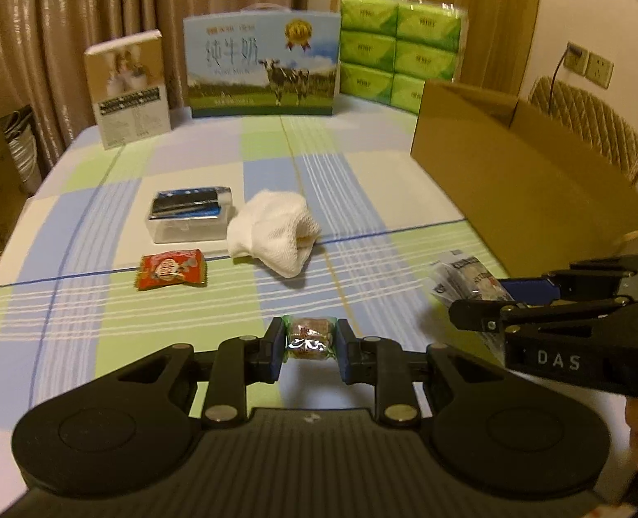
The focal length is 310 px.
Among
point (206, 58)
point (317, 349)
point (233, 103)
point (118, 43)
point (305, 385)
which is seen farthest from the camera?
point (233, 103)

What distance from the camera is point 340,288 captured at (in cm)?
26.6

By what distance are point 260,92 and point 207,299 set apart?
406 mm

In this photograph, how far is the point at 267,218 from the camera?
10.51 inches

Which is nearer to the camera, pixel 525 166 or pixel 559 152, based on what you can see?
pixel 525 166

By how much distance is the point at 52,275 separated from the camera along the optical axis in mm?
237

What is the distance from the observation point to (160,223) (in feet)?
0.87

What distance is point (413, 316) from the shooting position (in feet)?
0.82

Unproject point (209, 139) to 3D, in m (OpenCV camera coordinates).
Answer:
(-0.175, -0.191, 0.443)

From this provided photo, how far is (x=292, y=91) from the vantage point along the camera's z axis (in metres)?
0.49

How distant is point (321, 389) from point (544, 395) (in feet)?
0.54

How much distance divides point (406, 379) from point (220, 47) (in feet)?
1.79

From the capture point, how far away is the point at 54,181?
348 mm

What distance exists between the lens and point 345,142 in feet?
1.50

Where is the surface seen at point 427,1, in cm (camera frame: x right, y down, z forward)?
(25.5, -58.8, 48.4)

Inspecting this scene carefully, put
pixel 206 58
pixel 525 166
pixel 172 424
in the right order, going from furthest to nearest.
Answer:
pixel 206 58 → pixel 525 166 → pixel 172 424

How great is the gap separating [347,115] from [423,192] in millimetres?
267

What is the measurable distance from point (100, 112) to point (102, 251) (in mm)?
282

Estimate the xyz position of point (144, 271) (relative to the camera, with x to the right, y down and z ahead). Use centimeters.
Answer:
(-16.2, 1.2, 25.3)

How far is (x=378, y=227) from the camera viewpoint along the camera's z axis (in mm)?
325

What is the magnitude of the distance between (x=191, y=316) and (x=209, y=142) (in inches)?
12.31

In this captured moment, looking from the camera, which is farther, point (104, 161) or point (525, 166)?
point (104, 161)

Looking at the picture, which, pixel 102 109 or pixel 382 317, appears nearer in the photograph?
pixel 382 317
